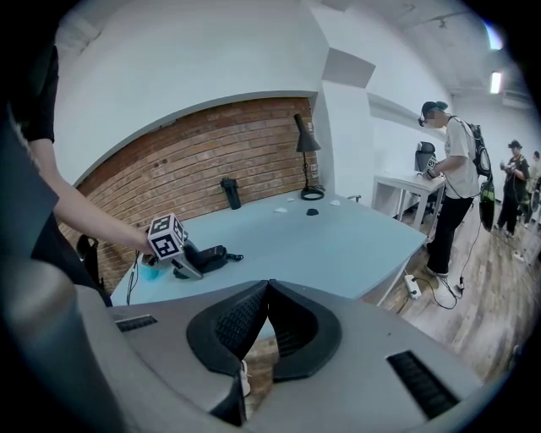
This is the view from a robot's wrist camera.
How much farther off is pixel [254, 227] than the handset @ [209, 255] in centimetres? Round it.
21 centimeters.
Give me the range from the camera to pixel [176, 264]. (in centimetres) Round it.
28 centimeters.
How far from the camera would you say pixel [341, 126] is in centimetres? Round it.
64 centimeters.
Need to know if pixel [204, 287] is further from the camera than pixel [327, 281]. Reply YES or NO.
YES.
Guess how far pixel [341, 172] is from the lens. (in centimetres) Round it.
75 centimeters.
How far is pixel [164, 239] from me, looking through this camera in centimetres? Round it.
23 centimeters.
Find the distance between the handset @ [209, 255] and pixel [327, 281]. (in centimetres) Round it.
32 centimeters.
